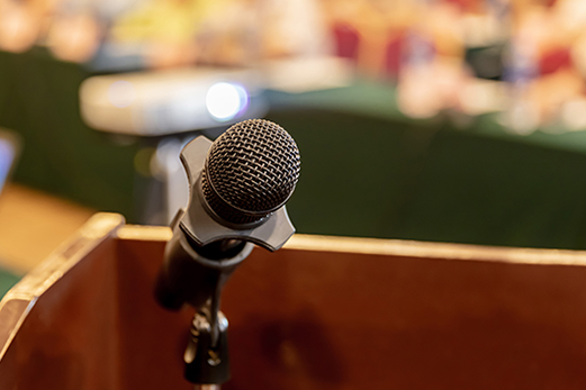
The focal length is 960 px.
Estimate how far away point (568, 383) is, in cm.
69.7
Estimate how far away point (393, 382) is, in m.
0.720
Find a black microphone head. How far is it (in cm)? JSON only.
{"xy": [250, 171], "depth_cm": 51.9}
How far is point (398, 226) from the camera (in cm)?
167.4
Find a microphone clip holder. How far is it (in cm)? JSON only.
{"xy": [207, 351], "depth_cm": 59.1}
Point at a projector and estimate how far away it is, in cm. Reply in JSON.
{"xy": [171, 100], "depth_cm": 140.1}
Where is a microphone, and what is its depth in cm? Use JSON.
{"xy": [227, 211], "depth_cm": 53.1}
